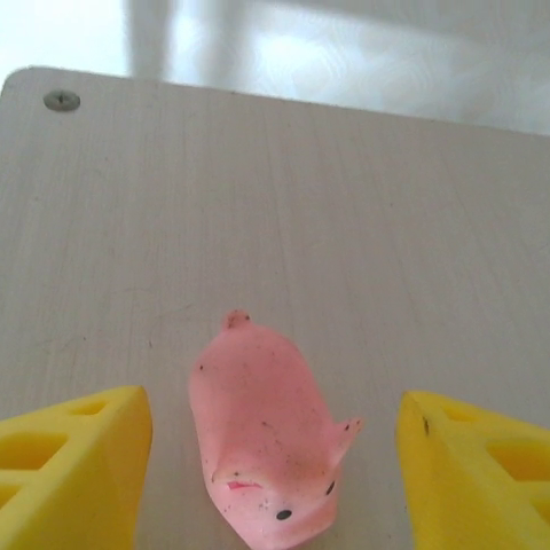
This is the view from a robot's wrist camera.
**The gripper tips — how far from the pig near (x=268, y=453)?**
0.011 m

